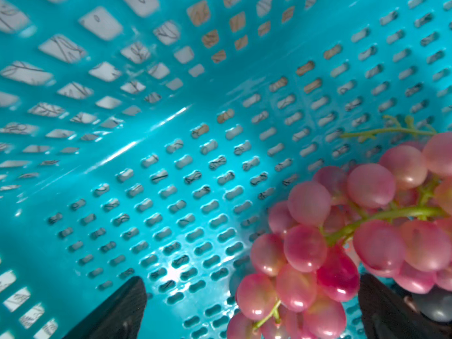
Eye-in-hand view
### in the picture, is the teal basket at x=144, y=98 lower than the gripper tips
No

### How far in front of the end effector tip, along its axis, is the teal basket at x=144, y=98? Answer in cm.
4.5 centimeters

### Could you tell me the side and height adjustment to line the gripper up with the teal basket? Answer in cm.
Left: 5.0 centimeters / up: 6.5 centimeters

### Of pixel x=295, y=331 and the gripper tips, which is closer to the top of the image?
The gripper tips

